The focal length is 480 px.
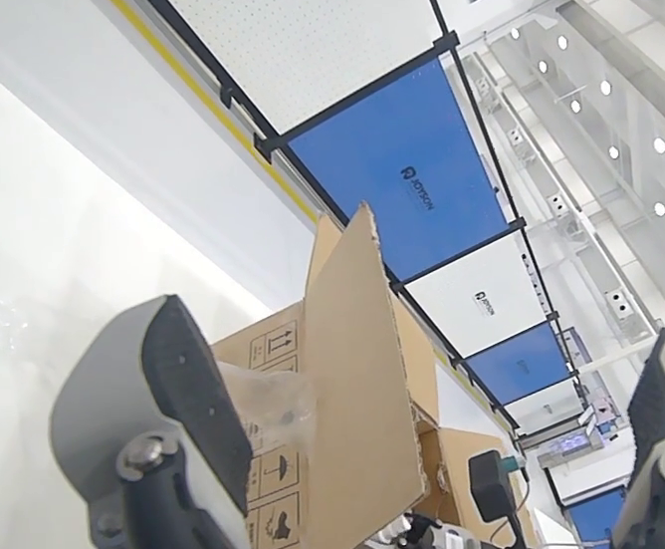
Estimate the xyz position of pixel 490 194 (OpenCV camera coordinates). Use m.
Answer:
(1.060, -0.545, 3.126)

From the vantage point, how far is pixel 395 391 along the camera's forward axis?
0.856ft

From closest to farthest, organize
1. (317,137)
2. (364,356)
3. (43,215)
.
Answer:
1. (364,356)
2. (43,215)
3. (317,137)

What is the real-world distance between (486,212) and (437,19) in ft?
4.416

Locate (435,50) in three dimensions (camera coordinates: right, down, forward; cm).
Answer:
(51.9, -114.1, 242.5)

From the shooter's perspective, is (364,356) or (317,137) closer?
(364,356)

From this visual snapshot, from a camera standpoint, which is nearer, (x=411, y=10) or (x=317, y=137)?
(x=411, y=10)

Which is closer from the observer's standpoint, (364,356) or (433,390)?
(364,356)

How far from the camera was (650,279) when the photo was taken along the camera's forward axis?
25.907ft

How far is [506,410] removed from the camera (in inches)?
223.07

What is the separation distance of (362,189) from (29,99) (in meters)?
1.862

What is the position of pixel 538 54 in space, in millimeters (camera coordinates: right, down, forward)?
(4416, -4827, 9965)

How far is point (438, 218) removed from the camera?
3248 mm

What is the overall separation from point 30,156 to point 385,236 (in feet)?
9.555

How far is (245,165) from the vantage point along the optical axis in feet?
8.127

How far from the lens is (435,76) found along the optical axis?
8.271ft

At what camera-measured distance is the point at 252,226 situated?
227.8 cm

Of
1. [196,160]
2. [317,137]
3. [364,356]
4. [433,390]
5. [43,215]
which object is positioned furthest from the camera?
[317,137]

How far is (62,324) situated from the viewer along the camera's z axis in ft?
1.380

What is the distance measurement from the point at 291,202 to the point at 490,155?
4.112 feet

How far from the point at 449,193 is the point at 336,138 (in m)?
0.836

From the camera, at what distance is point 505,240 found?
3.442 metres

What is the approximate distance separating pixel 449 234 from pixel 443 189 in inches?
16.04
